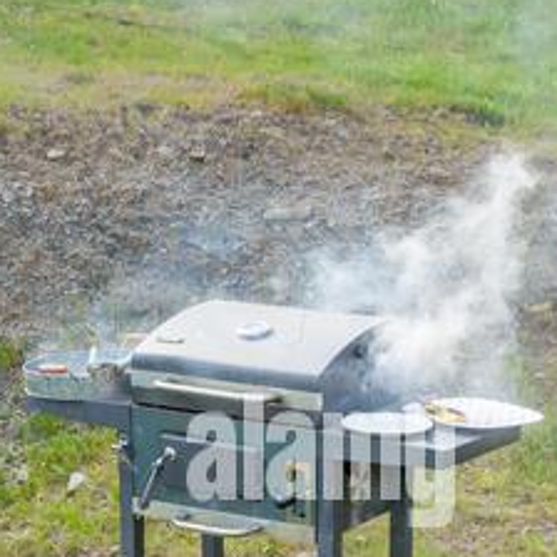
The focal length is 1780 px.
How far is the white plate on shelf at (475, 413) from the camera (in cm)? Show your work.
Edge pixels: (424, 411), (543, 417)
Actual span ≈ 36.6 cm
Span in the image = √((543 − 424)² + (417 − 411)²) = 119 px
Distance = focal length × actual span / span in the image = 1780 × 36.6 / 119 = 547.5 cm
